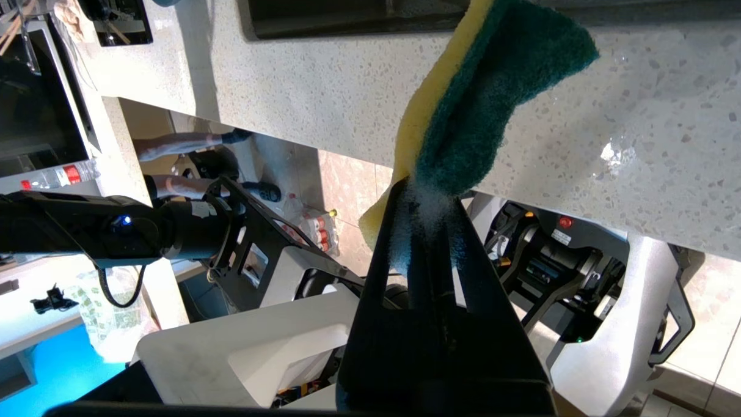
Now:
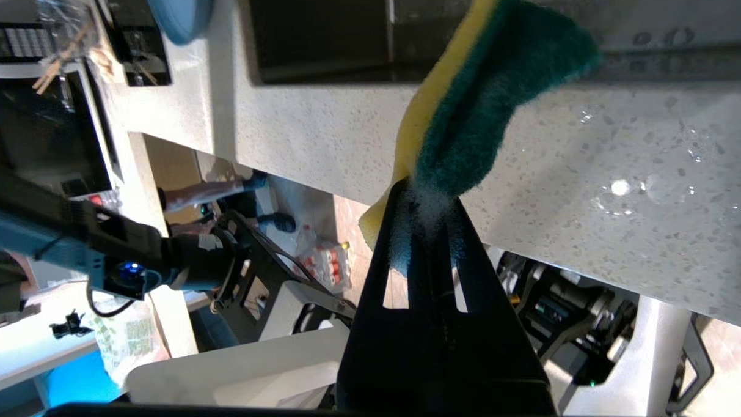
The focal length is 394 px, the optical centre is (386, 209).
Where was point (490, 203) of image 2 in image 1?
[515, 157]
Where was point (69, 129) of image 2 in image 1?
[36, 96]
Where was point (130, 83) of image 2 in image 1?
[102, 43]
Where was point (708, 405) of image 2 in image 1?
[686, 355]
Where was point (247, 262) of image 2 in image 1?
[243, 228]
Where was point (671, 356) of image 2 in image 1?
[656, 312]
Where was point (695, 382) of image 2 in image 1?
[676, 335]
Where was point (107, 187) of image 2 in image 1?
[83, 157]
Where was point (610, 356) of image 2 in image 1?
[597, 313]
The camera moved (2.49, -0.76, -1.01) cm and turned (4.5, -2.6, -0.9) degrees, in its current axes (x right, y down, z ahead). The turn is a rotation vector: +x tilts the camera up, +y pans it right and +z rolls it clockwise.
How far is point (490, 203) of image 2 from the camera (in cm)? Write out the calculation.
Same point in image 1: (515, 157)
Lens distortion: small
Without the rotation = (515, 157) rotated by (-4.5, 2.6, 0.9) degrees = (535, 190)
Shift in x = 535 - 490 = 45 px
Pixels from centre = 535 - 386 = 149 px
Depth = (focal length × move right - pixels from centre × move ahead) / shift = (394 × 2.49 - 149 × (-1.01)) / 45 = (981.06 - (-150.49)) / 45 = 1131.55 / 45 = 25.1 cm
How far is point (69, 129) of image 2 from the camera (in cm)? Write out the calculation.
Same point in image 1: (36, 96)
Lens distortion: small
Without the rotation = (36, 96) rotated by (-4.5, 2.6, 0.9) degrees = (74, 127)
Shift in x = 74 - 69 = 5 px, too small to triangulate
Depth by eye ≈ 113.9 cm
